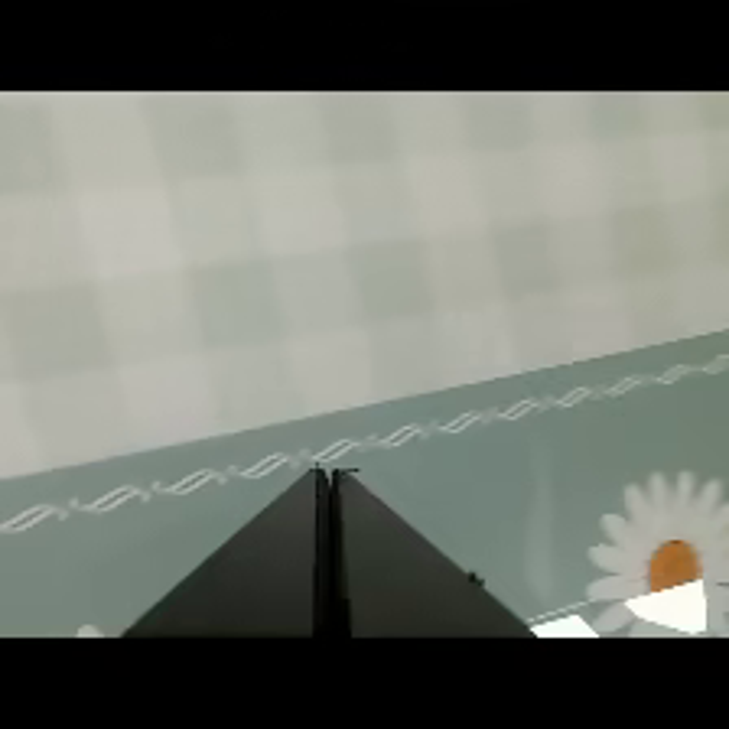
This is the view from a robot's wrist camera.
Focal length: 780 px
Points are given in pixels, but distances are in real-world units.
> Any idea how far the spot at (x=711, y=600) is from the spot at (x=294, y=467)?
About 0.267 m.
> Please tell me the depth of the spot at (x=73, y=463) as seen from the camera.
About 0.325 m.
> If you measured from the camera, would the spot at (x=597, y=190) or the spot at (x=294, y=467) be closer?
The spot at (x=294, y=467).
> I'm trying to tell which is farther from the camera, the spot at (x=528, y=242) or the spot at (x=82, y=411).
The spot at (x=528, y=242).
